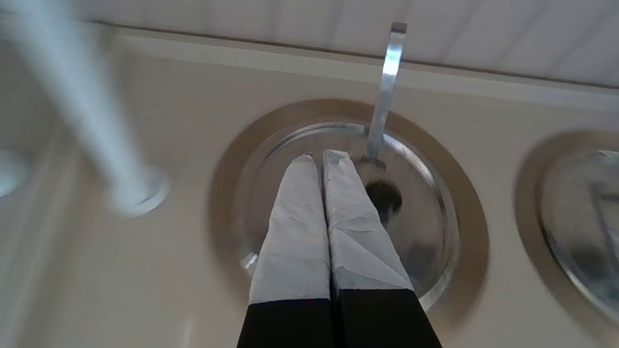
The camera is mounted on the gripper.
In terms of distance to the camera, which is greater: the point at (x=567, y=277) or the point at (x=105, y=241)?
=> point at (x=567, y=277)
Next: the point at (x=525, y=293) or the point at (x=464, y=99), which is closer to the camera?
=> point at (x=525, y=293)
Is the camera closer to the lid @ (x=419, y=231) than to the point at (x=491, y=98)? (Y/N)
=> Y
So is the point at (x=453, y=36) further from the camera than 1000 mm, would you say? (Y/N)
=> N
Please compute the straight-line distance between the lid @ (x=419, y=231) and the point at (x=453, y=36). (Unit: mm) Just the number.
=> 257
I want to know how far the point at (x=105, y=241) is from the point at (x=491, y=98). (Unit: mm) Just the number.
=> 524
camera to the point at (x=308, y=29) distance pls
(Unit: mm) Just the number.
=> 497
